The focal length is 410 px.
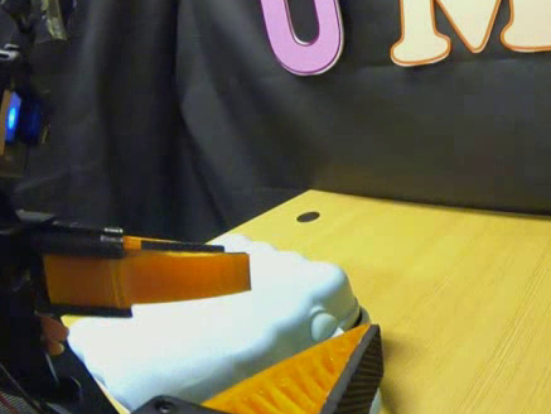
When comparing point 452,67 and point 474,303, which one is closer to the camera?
point 474,303

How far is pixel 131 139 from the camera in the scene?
3.838 ft

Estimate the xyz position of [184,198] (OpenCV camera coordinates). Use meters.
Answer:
(-0.305, -0.021, 1.317)

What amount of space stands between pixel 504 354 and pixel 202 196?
1084 mm

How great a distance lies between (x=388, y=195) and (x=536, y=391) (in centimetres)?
60.1

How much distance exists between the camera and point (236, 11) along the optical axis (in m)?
0.963

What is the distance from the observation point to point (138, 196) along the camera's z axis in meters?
1.214

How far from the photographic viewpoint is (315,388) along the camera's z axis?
0.115 meters

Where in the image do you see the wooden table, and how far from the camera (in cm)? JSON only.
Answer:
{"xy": [525, 297], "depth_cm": 46.6}

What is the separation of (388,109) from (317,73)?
0.198 meters

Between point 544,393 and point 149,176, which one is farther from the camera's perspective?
point 149,176

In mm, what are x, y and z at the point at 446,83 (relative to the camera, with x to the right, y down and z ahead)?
(297, -252, 644)

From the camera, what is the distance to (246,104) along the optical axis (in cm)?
106.2

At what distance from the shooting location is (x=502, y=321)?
44.7 centimetres

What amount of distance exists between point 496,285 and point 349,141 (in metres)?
0.485

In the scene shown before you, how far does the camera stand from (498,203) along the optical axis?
0.686 metres

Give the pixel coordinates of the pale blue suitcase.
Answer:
(222, 322)

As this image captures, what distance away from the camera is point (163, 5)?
44.35 inches

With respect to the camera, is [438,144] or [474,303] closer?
[474,303]
